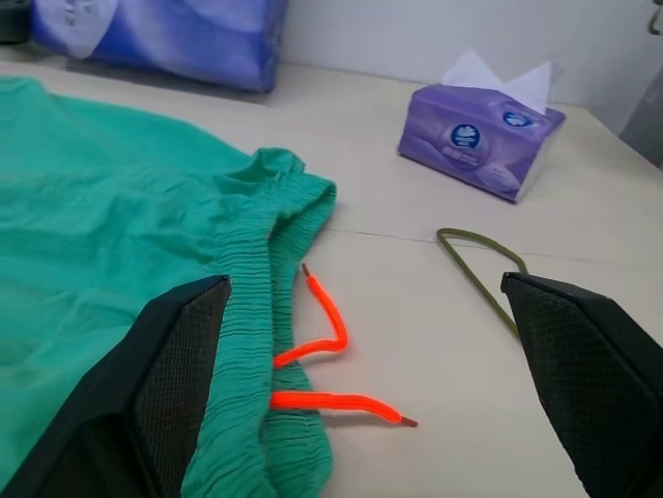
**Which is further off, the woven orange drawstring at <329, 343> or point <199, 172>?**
point <199, 172>

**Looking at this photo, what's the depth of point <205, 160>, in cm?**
30.1 cm

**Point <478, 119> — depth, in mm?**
340 mm

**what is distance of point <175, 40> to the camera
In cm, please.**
40.3 cm

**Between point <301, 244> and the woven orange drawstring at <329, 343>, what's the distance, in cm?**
8.2 cm

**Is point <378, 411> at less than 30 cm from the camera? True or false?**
true

